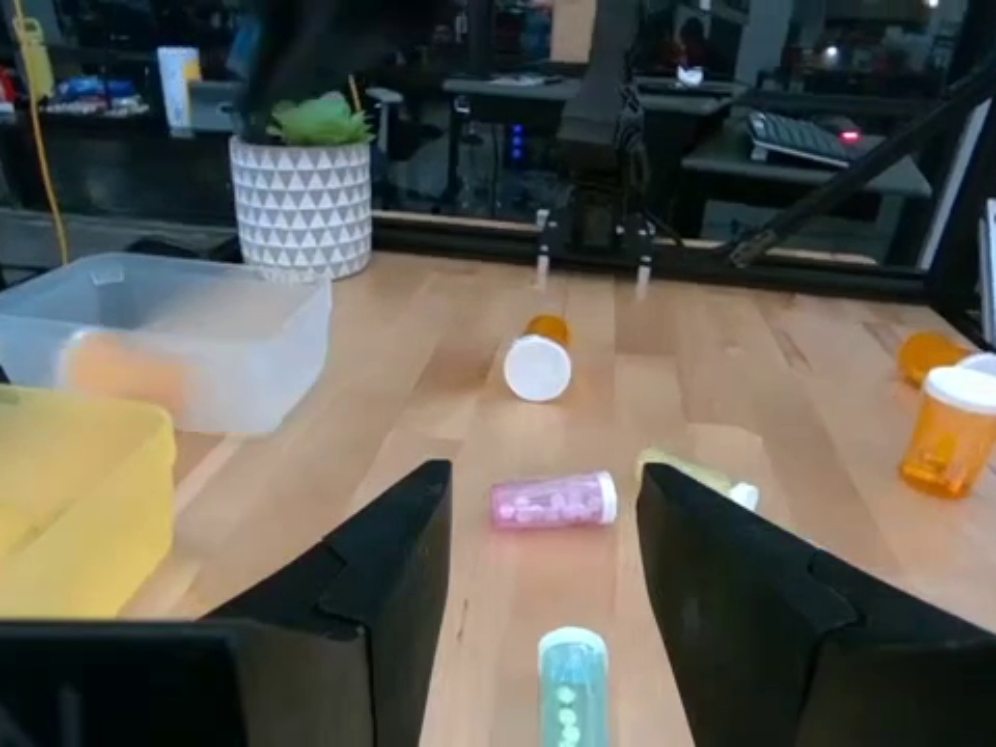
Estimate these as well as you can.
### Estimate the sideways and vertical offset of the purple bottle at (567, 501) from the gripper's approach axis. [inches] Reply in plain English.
Aligning the claw with the purple bottle at (567, 501) in the end effector's frame takes 1.2 inches to the right and 4.7 inches down.

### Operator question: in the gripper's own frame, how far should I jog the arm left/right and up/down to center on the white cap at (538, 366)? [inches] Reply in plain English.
The in-plane displacement from the gripper axis to the white cap at (538, 366) amounts to 0.9 inches to the right and 3.6 inches down.

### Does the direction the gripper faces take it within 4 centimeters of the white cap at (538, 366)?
Nope

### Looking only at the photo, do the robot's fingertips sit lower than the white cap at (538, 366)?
Yep.

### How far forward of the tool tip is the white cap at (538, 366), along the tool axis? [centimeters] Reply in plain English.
The forward offset of the white cap at (538, 366) from the gripper's fingertips along the gripper's pointing direction is 33.1 centimeters.

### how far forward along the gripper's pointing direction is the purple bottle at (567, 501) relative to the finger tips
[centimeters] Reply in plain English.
Projected onto the approach axis, the distance from the fingertips to the purple bottle at (567, 501) comes to 20.3 centimeters.

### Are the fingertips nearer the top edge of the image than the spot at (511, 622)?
Yep.

